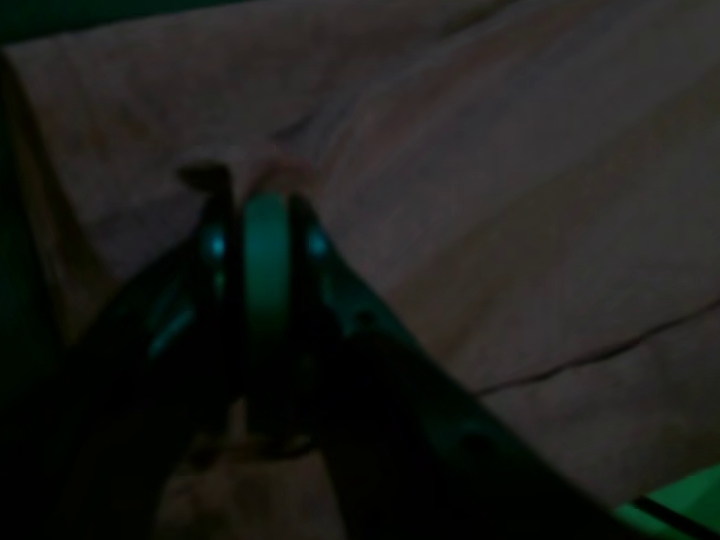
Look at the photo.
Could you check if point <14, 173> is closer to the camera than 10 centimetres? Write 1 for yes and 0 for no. 0
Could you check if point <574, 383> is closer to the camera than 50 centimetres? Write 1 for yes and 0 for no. 1
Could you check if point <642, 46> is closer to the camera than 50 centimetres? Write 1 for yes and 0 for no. 1
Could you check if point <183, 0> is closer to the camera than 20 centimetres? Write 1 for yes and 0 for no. 1
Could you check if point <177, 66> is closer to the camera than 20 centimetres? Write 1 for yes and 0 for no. 1
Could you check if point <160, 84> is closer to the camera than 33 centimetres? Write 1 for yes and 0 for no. 1
